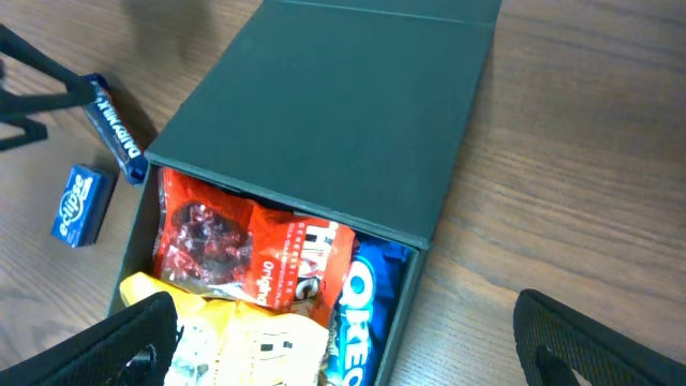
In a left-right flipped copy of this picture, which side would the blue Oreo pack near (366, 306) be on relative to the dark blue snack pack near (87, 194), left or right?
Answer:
Left
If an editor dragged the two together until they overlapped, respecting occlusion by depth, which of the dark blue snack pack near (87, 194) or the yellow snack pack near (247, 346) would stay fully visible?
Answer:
The yellow snack pack
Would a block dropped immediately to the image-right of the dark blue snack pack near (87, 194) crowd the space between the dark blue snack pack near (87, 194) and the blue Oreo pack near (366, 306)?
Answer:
Yes
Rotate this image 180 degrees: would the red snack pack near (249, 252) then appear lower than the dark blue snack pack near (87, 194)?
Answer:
No
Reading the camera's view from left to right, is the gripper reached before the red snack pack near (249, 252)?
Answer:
No
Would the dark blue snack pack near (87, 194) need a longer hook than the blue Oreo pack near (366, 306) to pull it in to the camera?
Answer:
Yes
